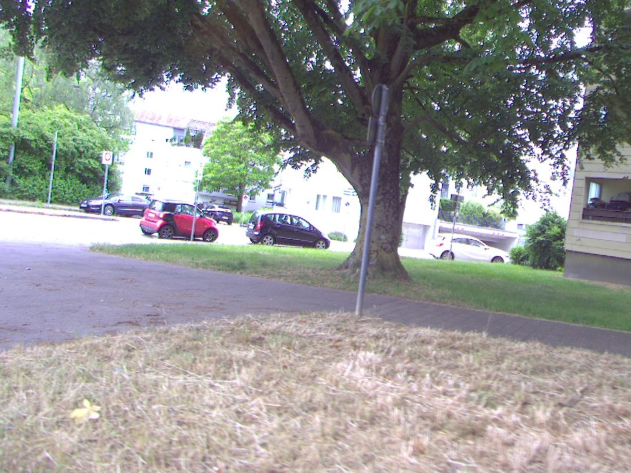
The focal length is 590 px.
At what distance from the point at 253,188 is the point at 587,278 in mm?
60741

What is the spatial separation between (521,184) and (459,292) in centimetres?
672

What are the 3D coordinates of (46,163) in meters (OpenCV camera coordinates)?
(-16.37, -4.37, 40.11)

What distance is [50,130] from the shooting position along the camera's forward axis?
129 ft

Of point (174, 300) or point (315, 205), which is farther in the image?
point (315, 205)

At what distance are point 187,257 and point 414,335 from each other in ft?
31.3

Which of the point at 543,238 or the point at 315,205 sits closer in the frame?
the point at 543,238

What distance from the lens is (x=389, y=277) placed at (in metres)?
12.1

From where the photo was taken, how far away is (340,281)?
39.2 ft

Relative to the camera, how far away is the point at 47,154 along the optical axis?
3893 centimetres

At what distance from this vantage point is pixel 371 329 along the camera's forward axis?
6.40 meters

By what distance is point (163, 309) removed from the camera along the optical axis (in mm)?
7904

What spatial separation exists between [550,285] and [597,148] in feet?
12.4

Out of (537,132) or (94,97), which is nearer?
(537,132)

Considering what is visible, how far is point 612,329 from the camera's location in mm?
8519

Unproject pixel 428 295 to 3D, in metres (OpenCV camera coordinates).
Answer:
(2.13, 1.06, 10.77)

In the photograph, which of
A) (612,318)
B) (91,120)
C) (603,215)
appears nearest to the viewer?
(612,318)

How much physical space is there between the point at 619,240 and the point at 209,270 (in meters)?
12.4

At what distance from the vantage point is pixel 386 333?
6.36m

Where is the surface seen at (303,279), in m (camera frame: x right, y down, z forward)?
(-0.19, 0.84, 11.98)

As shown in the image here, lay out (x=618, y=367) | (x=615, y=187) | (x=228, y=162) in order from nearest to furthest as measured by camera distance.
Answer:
1. (x=618, y=367)
2. (x=615, y=187)
3. (x=228, y=162)

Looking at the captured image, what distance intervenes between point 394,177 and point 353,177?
2.98ft

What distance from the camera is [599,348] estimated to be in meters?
7.11
